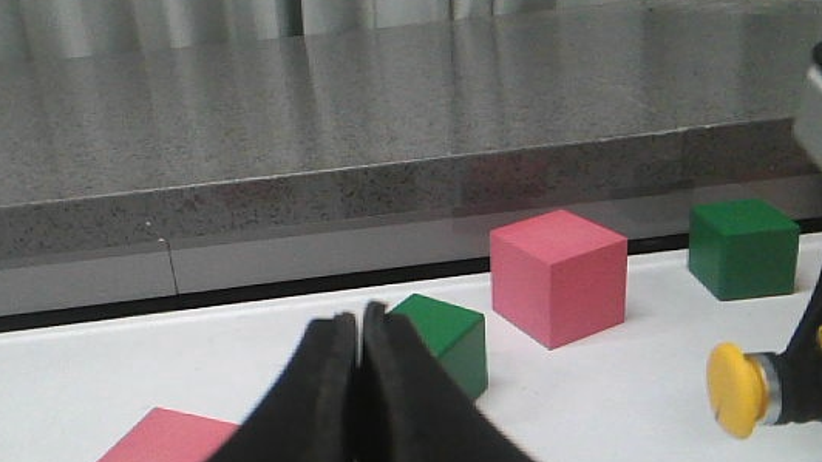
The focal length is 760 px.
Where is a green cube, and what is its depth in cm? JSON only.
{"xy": [742, 240], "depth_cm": 48.3}
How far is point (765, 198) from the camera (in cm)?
55.9
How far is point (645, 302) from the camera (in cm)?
50.9
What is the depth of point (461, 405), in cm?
8.9
